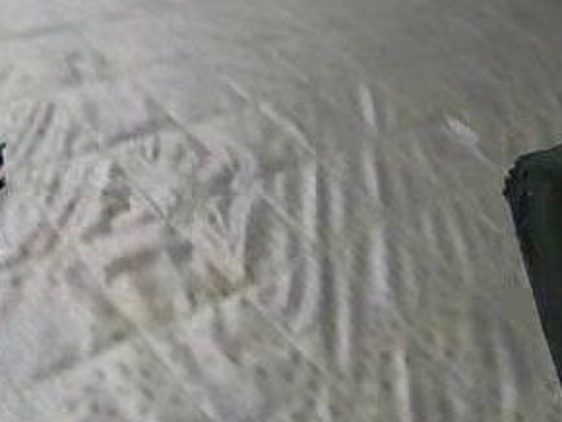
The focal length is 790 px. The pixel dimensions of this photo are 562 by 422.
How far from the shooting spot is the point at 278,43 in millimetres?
920

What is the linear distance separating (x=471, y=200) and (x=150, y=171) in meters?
0.322

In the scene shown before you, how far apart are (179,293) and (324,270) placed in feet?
0.425

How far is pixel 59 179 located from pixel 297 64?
0.353m

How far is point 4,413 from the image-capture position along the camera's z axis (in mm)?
481

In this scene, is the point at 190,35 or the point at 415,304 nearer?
the point at 415,304

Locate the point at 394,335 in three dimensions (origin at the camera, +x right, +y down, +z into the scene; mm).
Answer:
(84, 94, 633)

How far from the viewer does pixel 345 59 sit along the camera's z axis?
94.0cm

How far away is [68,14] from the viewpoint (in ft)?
2.724

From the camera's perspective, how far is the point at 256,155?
0.748 meters

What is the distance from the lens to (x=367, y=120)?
852 mm

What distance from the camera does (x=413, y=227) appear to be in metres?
0.739

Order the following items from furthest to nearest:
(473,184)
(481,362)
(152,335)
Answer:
1. (473,184)
2. (481,362)
3. (152,335)

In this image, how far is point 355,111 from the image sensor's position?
857mm

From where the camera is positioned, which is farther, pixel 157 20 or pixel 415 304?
pixel 157 20

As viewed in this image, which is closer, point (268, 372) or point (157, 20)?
point (268, 372)

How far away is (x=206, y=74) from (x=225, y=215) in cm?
21.5

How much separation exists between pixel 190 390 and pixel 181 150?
0.832 feet

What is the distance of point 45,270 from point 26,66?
0.850 ft

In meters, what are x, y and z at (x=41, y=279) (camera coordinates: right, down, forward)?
(-0.172, 0.049, 0.562)

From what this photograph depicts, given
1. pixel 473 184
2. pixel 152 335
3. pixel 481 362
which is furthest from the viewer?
pixel 473 184

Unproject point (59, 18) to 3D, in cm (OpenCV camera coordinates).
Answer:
(-23.9, -20.7, 81.8)

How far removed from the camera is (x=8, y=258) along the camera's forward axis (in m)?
0.567
